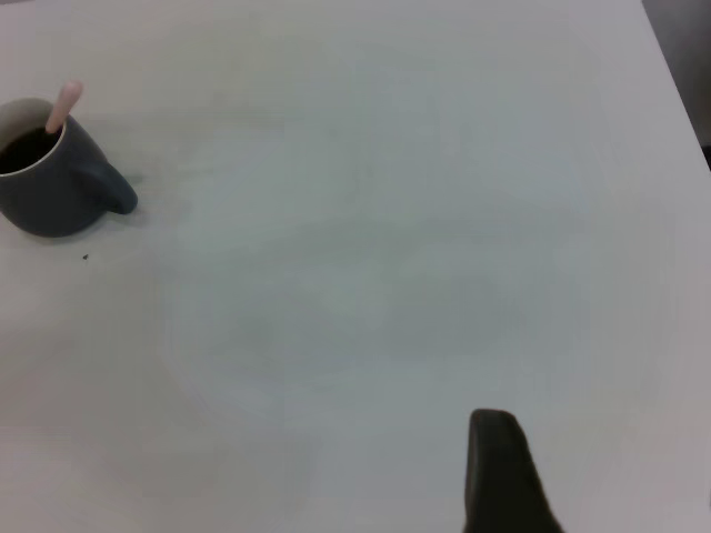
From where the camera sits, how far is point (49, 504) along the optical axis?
46.6 centimetres

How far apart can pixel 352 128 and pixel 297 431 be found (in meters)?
0.280

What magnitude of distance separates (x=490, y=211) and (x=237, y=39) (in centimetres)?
31.6

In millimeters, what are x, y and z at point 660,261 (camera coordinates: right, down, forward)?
(240, -8, 526)

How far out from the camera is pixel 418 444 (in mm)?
469

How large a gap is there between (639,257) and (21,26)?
2.107 feet

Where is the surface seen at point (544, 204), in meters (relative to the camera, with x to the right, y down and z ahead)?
(0.161, -0.056, 0.558)

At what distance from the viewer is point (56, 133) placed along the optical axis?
0.556 meters

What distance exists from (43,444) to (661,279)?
471mm

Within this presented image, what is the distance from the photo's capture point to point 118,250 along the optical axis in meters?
0.565

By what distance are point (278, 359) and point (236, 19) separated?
1.238ft

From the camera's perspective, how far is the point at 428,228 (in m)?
0.555

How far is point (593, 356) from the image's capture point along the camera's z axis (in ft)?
1.613

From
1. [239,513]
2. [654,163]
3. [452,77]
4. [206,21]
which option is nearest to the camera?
[239,513]

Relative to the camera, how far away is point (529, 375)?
48.8 cm

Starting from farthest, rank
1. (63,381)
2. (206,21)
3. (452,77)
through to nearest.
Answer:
(206,21), (452,77), (63,381)

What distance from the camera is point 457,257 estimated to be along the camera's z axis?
0.539 meters

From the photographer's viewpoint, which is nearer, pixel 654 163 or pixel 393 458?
pixel 393 458

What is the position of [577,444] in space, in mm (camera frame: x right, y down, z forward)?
(154, 117, 462)

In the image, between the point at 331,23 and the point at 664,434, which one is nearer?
the point at 664,434

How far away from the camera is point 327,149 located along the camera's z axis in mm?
602

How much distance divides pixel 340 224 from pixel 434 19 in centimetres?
25.6

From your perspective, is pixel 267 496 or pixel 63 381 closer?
pixel 267 496
